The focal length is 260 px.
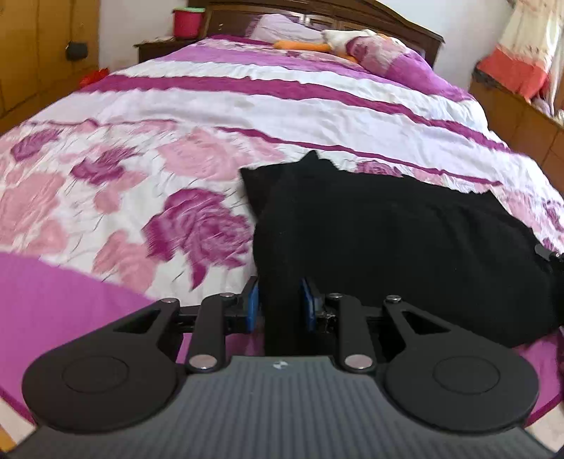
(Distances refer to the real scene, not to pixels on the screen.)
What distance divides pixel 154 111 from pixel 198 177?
226mm

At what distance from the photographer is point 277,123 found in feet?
1.325

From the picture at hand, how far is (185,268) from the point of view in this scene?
184 millimetres

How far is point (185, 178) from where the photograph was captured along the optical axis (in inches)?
10.11

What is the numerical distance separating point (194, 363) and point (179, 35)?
2178mm

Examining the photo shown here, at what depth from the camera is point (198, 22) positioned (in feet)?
4.925

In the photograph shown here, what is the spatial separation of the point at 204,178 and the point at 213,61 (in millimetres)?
849

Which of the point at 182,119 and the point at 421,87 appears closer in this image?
the point at 182,119

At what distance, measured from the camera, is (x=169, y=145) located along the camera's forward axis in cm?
30.3

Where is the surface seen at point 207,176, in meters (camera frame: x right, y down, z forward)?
(-0.077, -0.047, 0.267)

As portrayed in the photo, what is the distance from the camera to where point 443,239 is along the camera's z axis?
0.666ft

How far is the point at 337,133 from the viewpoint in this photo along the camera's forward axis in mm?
409

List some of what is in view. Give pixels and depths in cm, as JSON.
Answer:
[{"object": "bed", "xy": [211, 117], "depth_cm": 38.2}, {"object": "black garment", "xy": [405, 240], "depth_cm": 20.0}, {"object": "dark wooden headboard", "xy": [352, 13], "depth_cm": 154.0}]

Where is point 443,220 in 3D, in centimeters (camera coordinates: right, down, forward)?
(15.9, -0.1, 22.3)

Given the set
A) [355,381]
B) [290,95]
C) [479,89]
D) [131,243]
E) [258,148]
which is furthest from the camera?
[479,89]

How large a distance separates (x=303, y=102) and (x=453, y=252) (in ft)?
1.332

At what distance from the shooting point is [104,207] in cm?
21.2

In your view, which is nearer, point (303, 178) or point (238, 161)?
point (303, 178)
